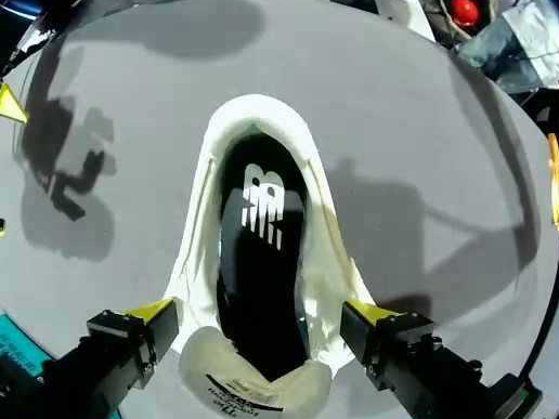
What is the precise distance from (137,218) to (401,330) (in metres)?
0.235

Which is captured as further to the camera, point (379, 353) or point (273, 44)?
point (273, 44)

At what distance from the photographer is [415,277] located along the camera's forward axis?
212mm

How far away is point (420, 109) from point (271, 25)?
205mm

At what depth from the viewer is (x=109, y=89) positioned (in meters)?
0.201

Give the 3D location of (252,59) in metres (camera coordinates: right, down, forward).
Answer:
(-0.027, -0.165, 0.210)

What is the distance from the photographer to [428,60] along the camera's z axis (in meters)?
0.221

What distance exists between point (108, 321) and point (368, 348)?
0.333 feet

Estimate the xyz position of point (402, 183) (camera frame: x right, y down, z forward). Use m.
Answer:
(0.128, -0.028, 0.213)

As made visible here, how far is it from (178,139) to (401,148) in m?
0.230

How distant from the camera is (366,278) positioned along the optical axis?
20.9 centimetres

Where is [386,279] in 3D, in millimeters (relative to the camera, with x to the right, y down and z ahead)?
(110, 71, 210)

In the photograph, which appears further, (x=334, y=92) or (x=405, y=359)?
(x=334, y=92)

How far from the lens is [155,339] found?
73 millimetres

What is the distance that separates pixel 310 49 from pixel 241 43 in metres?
0.079

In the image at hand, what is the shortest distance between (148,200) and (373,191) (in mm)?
221

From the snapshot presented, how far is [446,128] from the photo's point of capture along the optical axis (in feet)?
0.717

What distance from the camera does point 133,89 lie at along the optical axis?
0.203 m

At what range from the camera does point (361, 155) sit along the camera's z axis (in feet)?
0.696

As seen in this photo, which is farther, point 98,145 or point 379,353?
point 98,145

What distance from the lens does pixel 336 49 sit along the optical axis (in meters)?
0.215
